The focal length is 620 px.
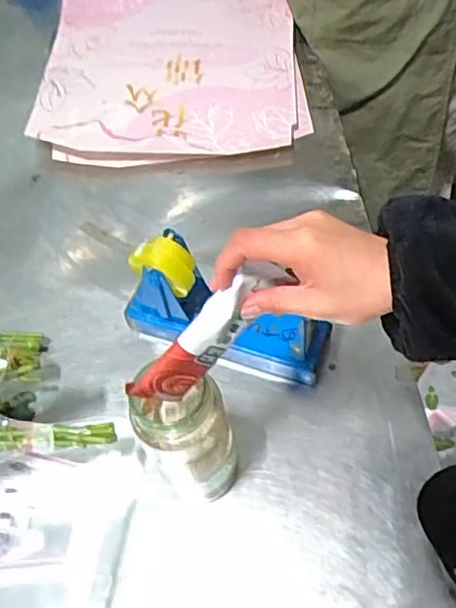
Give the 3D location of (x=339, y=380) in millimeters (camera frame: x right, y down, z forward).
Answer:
(115, 79, 625)

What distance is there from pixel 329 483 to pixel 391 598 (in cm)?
10.8

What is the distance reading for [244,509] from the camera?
21.54 inches

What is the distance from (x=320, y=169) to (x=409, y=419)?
1.129ft

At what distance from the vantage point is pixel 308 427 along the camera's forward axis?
23.23 inches

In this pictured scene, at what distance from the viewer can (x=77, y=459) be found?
0.59m

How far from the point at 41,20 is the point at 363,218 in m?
0.65

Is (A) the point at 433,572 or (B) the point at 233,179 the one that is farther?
(B) the point at 233,179

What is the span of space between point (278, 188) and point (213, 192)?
0.08 m

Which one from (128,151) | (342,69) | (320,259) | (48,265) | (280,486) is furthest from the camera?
(342,69)

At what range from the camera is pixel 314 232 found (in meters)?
0.36

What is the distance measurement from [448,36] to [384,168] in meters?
0.22

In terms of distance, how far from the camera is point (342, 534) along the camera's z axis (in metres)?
0.53

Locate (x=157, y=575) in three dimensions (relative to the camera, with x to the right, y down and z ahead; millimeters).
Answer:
(-59, 231, 531)

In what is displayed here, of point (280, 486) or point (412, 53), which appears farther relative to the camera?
point (412, 53)

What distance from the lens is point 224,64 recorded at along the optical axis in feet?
2.84

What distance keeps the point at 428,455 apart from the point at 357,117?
0.56 metres

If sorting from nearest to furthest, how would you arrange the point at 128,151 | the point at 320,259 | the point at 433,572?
the point at 320,259 → the point at 433,572 → the point at 128,151

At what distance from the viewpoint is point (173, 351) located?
1.356 feet

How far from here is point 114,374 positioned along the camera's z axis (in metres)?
0.63

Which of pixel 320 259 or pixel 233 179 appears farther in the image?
pixel 233 179

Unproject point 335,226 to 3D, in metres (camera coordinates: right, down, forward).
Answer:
(0.065, -0.047, 0.369)

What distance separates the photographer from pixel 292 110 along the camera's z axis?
0.83 meters
